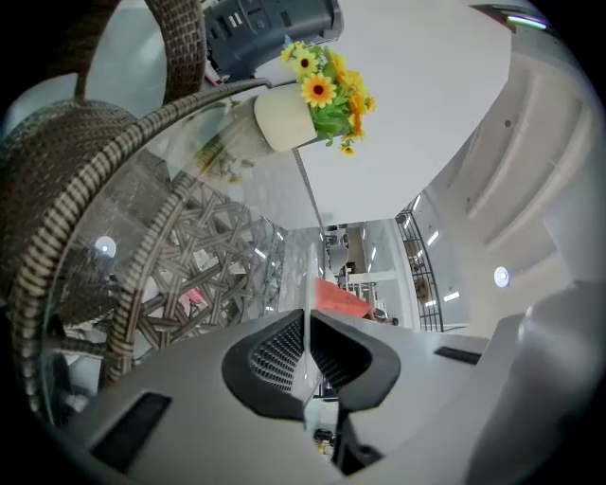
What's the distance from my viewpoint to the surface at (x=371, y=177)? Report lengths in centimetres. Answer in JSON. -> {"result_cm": 216.4}
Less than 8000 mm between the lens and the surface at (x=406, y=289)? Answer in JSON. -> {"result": true}
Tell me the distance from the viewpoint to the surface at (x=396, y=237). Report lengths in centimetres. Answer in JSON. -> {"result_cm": 431.8}
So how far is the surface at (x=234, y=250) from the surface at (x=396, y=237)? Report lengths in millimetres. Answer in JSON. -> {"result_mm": 5238}
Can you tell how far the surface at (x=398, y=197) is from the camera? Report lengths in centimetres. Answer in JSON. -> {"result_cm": 247.8}
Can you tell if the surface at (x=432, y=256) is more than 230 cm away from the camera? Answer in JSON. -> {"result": true}
